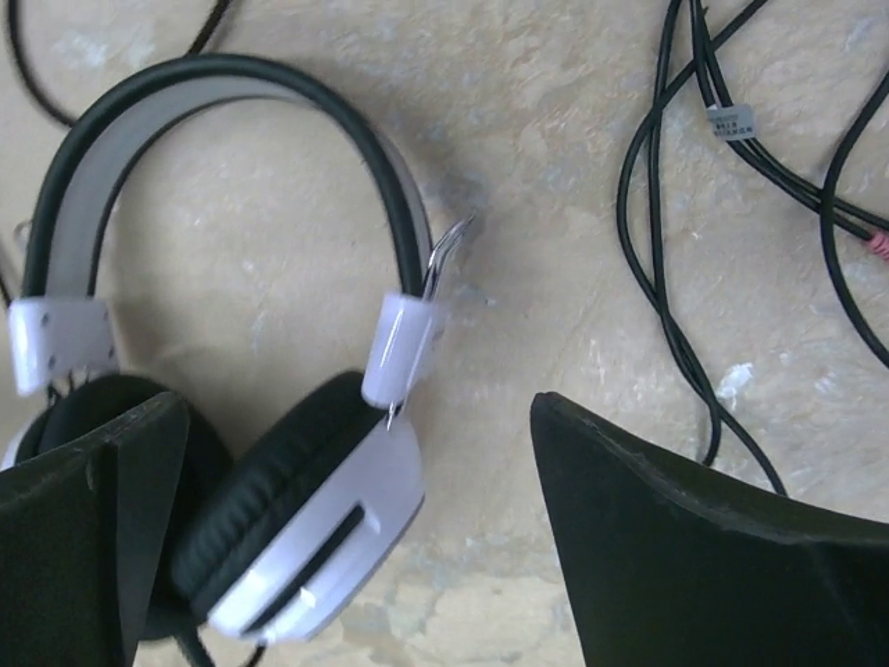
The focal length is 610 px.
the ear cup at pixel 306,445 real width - 0.9 in.
